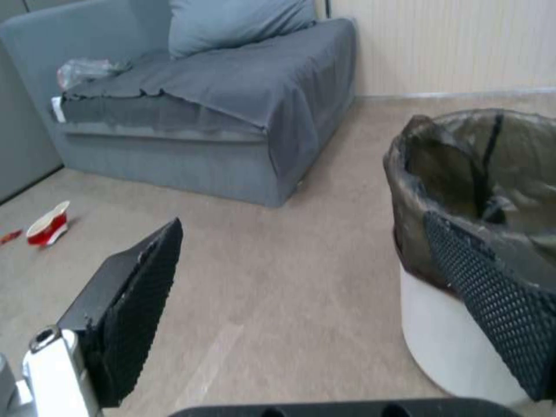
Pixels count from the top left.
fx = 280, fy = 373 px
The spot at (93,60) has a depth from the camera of 4.5 ft.
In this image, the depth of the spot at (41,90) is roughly 4.3 ft.
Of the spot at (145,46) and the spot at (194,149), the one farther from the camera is the spot at (145,46).
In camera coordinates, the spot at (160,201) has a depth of 3.4 ft.
